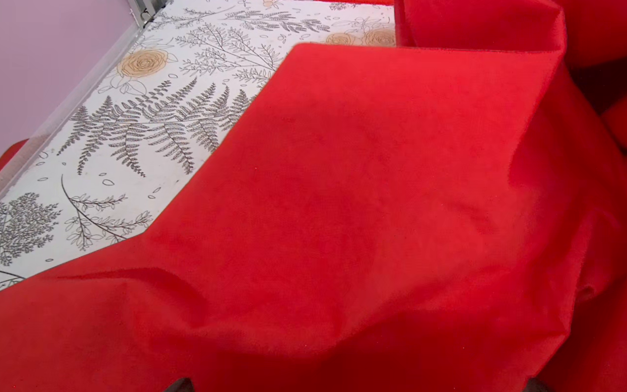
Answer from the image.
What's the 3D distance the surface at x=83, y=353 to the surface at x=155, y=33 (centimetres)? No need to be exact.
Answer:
29 centimetres
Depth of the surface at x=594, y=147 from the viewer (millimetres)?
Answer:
102 millimetres
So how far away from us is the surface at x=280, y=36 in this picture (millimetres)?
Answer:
322 millimetres
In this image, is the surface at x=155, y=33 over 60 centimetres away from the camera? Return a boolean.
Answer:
false
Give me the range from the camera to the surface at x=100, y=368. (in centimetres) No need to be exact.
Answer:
15 centimetres
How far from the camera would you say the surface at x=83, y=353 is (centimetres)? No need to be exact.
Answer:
15 centimetres
